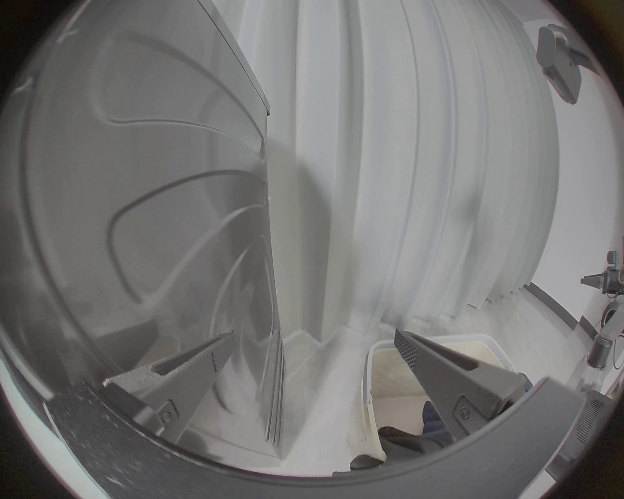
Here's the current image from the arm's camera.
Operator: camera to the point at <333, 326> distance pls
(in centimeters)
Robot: 72.5
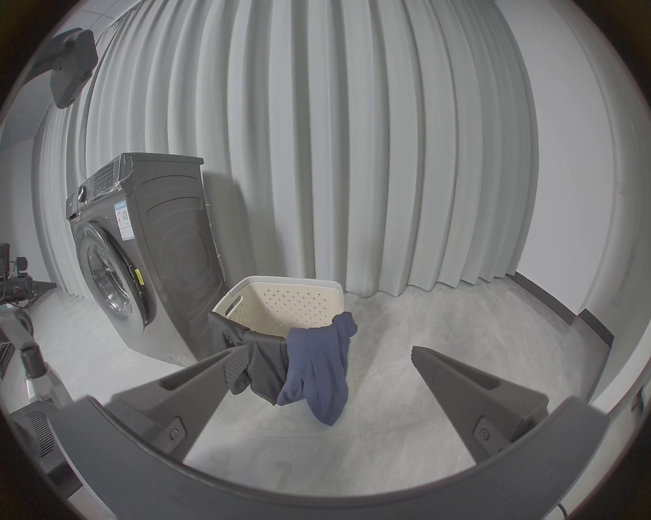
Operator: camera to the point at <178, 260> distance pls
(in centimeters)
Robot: 50.4
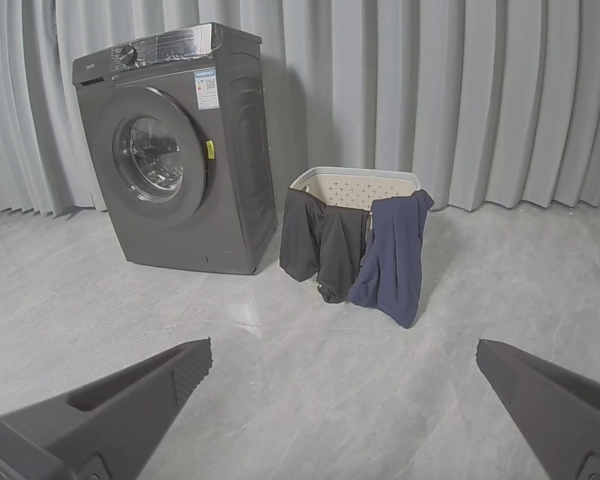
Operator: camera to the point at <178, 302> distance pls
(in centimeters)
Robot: 97.0
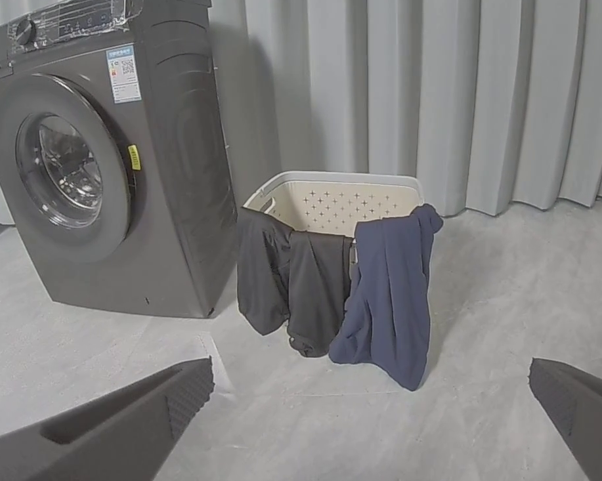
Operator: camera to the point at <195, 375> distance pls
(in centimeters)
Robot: 11.1
